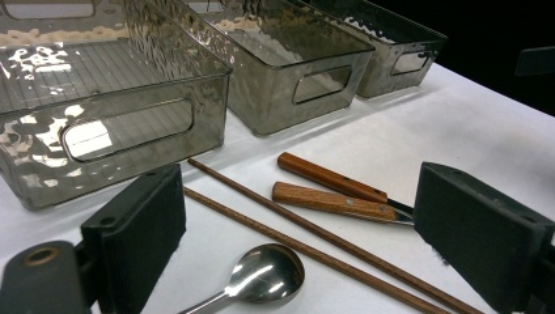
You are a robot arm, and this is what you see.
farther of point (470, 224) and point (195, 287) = point (195, 287)
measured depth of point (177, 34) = 26.8 centimeters
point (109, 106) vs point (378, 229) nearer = point (109, 106)
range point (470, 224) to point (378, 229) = 16.1 centimeters
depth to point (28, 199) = 17.6 centimeters
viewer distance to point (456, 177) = 8.2 centimeters
